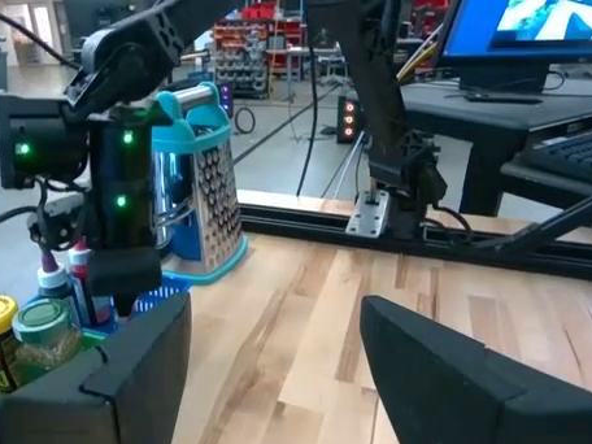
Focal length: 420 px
### Along the tool's pointing axis, how far past the tip is the small bottle at x=51, y=274 (cm)?
28.4 centimetres

### Relative to the gripper, is the small bottle at x=51, y=274 on the left?
Yes

